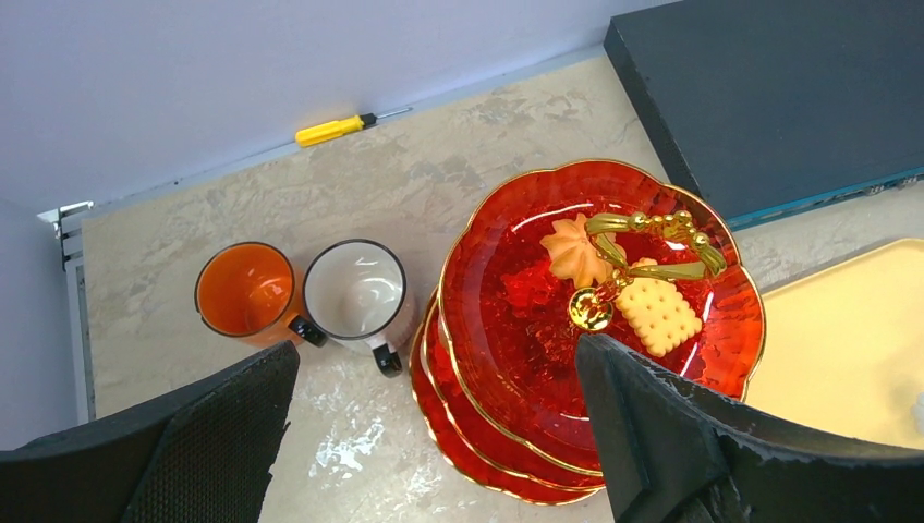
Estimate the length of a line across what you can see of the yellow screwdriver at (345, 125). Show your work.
Actual size: about 14.5 cm
Edge pixels: (295, 140), (410, 107)
Size in the image = sqrt((410 - 295)^2 + (140 - 107)^2) = 120 px
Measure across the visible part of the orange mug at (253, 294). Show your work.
Actual size: about 9.3 cm
Edge pixels: (195, 297), (301, 293)
Size in the image = sqrt((301 - 195)^2 + (297 - 293)^2) = 106 px
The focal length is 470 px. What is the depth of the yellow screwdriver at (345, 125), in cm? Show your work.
Depth = focal length * actual size / size in the image = 470 * 14.5 / 120 = 56.8 cm
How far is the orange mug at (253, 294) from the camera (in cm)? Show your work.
Depth = focal length * actual size / size in the image = 470 * 9.3 / 106 = 41.2 cm
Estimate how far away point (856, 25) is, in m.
0.544
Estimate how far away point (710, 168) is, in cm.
48.4
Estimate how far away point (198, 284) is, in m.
0.405
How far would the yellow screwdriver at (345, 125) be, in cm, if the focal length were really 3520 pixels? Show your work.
Depth = focal length * actual size / size in the image = 3520 * 14.5 / 120 = 425.3 cm
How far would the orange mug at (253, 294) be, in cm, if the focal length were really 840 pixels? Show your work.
Depth = focal length * actual size / size in the image = 840 * 9.3 / 106 = 73.7 cm
